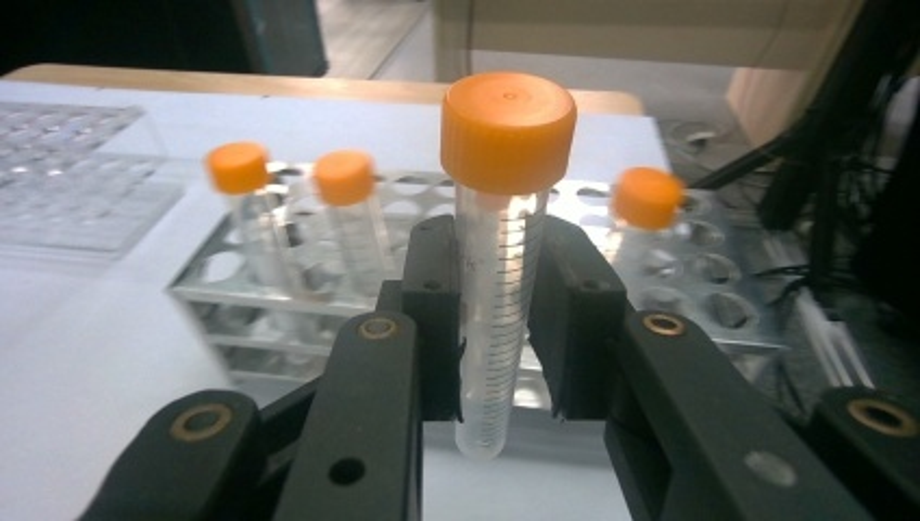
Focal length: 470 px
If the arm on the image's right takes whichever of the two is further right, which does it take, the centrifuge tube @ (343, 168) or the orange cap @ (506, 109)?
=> The orange cap
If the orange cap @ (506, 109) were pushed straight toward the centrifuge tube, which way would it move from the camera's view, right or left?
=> Left
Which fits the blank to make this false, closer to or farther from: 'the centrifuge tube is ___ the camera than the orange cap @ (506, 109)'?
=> Closer to
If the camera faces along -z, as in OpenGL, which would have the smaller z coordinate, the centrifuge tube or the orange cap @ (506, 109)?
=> The centrifuge tube
